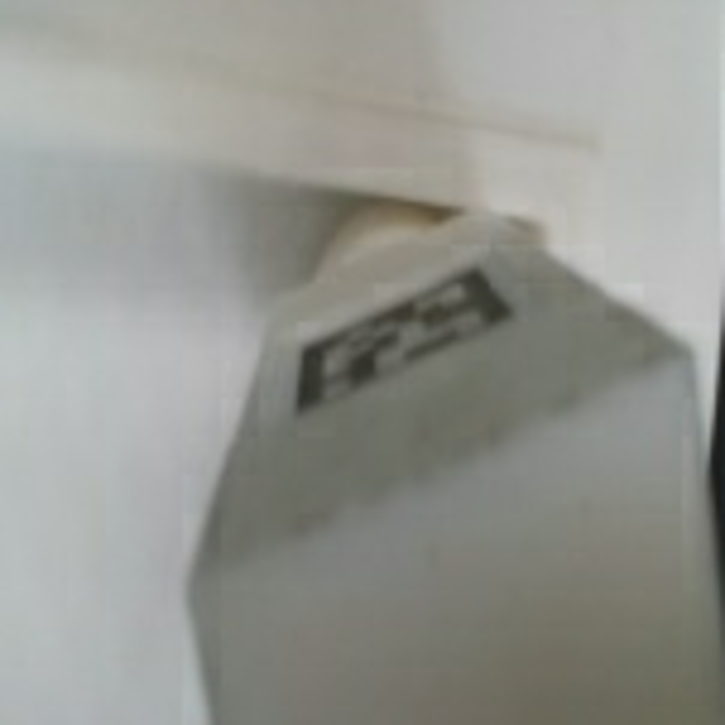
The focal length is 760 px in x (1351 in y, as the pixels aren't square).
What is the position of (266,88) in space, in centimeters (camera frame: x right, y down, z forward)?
(-1.3, -2.1, 10.5)

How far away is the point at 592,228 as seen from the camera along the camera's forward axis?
0.351 ft

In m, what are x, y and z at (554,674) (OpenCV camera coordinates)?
(0.016, 0.015, 0.062)

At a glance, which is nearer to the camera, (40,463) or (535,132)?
(535,132)

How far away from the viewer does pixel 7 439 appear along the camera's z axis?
0.446 feet

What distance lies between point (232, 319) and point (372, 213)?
2.8 centimetres

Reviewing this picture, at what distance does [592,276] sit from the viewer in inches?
4.23

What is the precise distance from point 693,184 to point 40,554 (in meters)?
0.114

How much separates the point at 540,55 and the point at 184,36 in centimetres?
4.8

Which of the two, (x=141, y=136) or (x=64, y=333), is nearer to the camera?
(x=141, y=136)

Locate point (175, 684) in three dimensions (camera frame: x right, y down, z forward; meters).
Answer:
(-0.034, 0.033, 0.141)

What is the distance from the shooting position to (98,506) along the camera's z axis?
0.137 m

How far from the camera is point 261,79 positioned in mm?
105

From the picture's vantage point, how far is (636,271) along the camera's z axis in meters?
0.108

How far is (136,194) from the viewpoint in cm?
13.2

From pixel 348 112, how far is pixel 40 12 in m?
0.041

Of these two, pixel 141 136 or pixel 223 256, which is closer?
pixel 141 136

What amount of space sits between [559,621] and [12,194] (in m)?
0.105

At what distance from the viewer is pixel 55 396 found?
13.5cm

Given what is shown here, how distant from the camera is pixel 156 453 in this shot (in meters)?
0.137
